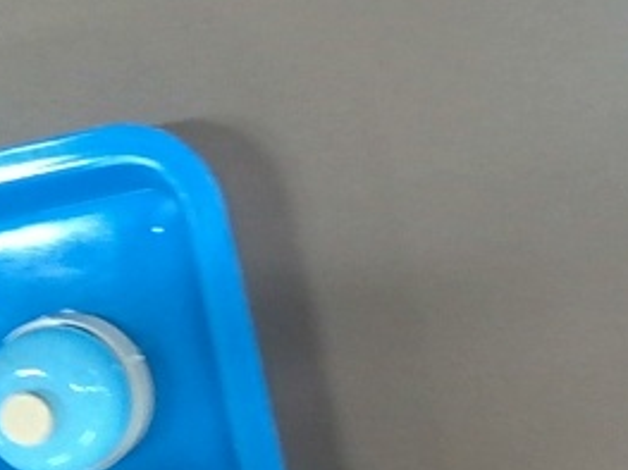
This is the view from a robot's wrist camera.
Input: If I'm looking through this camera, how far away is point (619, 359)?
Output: Its depth is about 0.34 metres.
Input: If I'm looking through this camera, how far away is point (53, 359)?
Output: Its depth is about 0.35 metres.
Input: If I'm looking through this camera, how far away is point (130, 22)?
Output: Its depth is about 0.37 metres.
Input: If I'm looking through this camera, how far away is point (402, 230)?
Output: Its depth is about 0.35 metres.
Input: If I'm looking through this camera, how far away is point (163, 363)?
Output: Its depth is about 0.37 metres.
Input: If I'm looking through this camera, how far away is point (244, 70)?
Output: Its depth is about 0.36 metres.
